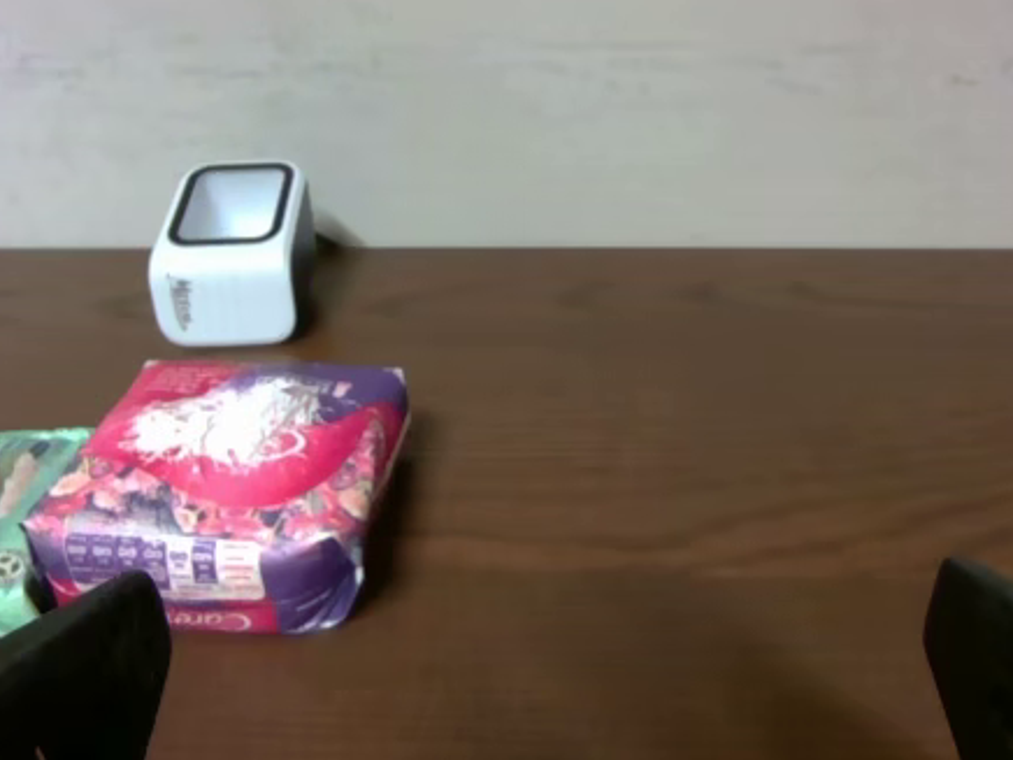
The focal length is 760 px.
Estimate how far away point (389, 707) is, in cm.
26.3
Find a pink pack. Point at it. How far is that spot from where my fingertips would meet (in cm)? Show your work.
Where the fingertips would meet: at (533, 638), depth ≈ 9.5 cm
Pink pack: at (219, 489), depth ≈ 27.8 cm
Forward = object depth - fingertip depth = 27.8 - 9.5 = 18.3 cm
Right of the fingertips ≈ -11.6 cm
Down from the fingertips ≈ 1.2 cm
Distance = √(forward² + right² + down²) = √(18.3² + (-11.6)² + 1.2²) = 21.7 cm
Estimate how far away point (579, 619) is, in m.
0.294
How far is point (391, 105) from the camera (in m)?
0.559
